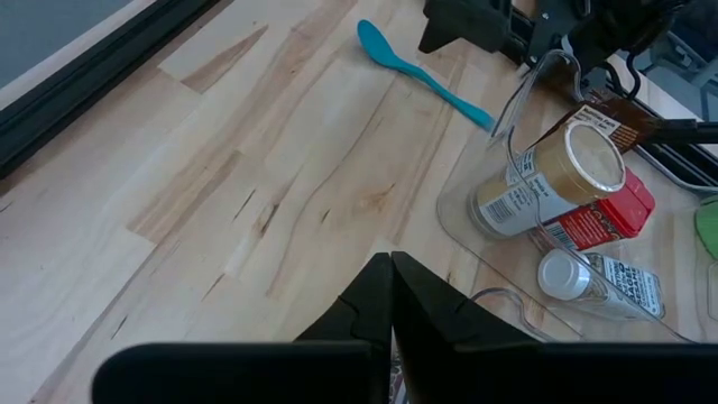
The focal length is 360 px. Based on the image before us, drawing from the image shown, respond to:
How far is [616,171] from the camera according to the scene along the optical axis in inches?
10.35

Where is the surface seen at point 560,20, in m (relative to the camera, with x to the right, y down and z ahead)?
(0.276, -0.256, 0.499)

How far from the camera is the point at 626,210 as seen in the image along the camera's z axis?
11.58 inches

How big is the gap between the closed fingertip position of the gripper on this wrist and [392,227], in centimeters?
20.1

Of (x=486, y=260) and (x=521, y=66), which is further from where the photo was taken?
(x=521, y=66)

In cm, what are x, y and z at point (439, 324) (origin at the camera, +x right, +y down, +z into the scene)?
(1.4, 2.1, 6.4)

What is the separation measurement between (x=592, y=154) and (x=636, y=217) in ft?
0.263

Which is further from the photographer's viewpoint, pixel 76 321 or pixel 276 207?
pixel 276 207

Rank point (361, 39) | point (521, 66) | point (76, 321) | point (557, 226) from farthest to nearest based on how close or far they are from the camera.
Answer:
point (521, 66) → point (361, 39) → point (557, 226) → point (76, 321)

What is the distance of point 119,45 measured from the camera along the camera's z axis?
0.266 metres

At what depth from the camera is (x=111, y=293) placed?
0.715 ft

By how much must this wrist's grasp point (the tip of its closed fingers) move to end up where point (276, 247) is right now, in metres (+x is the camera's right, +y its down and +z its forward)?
(-0.072, 0.012, 0.157)

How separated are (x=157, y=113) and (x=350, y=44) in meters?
0.200

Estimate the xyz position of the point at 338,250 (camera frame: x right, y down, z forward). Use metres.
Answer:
(-0.018, 0.035, 0.283)

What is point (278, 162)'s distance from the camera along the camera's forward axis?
0.293 meters

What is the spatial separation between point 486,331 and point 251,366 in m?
0.041

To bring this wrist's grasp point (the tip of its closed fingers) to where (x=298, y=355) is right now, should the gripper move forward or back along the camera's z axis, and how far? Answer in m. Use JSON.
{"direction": "back", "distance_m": 0.075}

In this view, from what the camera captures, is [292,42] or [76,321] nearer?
[76,321]

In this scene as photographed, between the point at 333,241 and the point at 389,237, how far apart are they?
50 mm

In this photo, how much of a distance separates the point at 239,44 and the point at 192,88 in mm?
66

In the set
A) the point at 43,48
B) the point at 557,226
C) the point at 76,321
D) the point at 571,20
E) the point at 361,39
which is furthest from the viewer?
the point at 571,20

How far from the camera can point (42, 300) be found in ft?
0.671

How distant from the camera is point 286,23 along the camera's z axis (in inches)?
13.86

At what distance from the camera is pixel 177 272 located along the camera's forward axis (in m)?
0.236

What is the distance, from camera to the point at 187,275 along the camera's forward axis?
238 mm

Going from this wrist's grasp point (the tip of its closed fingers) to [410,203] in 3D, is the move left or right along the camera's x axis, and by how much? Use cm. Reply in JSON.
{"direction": "right", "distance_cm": 3.3}

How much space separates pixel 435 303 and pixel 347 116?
0.285 m
